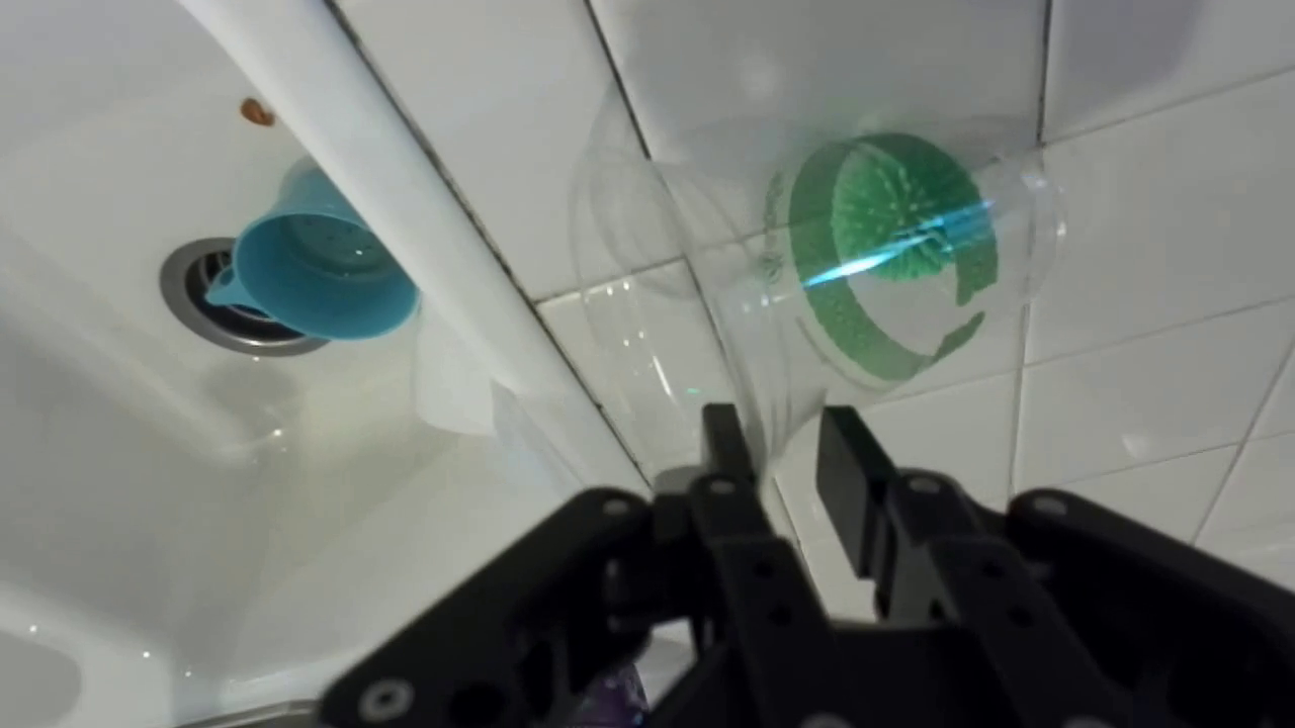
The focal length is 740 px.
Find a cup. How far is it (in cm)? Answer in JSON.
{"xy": [312, 271], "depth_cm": 44.8}
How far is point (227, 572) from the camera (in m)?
0.57
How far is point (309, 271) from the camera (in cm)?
44.6
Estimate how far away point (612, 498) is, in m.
0.12
